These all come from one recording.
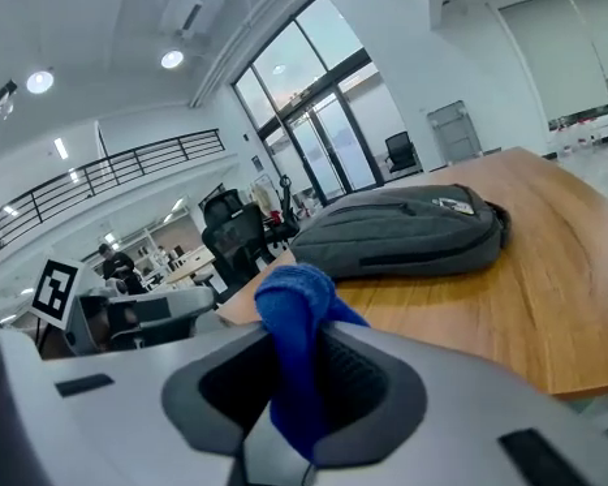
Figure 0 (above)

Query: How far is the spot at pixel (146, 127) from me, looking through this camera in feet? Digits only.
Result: 13.0
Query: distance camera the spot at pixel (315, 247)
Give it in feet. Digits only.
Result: 1.4
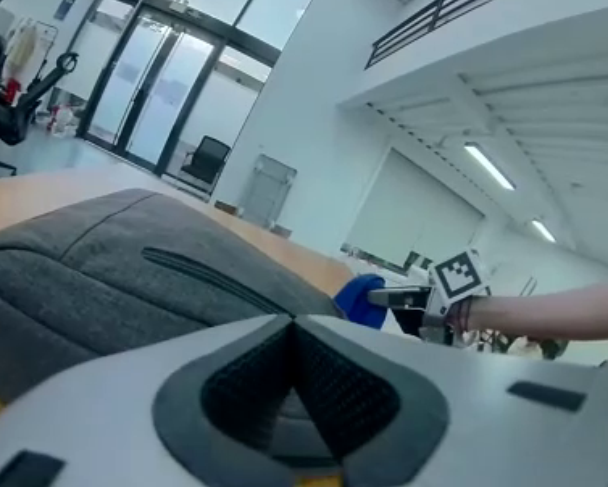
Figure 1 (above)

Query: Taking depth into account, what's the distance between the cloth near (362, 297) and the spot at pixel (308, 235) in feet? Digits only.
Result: 12.3
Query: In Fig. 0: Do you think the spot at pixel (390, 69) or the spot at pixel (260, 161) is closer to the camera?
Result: spot at pixel (390, 69)
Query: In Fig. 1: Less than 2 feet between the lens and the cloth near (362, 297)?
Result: Yes
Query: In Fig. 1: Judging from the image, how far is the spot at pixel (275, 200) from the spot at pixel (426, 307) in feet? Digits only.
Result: 11.6
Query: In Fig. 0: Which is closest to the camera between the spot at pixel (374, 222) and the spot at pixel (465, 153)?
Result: spot at pixel (374, 222)
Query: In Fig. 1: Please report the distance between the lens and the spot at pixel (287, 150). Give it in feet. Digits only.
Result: 11.9
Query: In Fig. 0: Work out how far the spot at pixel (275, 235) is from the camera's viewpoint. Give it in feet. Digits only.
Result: 8.2
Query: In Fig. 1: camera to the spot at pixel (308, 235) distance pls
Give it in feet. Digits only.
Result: 13.7
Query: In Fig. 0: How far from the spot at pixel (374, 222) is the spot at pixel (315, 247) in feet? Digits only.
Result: 0.5
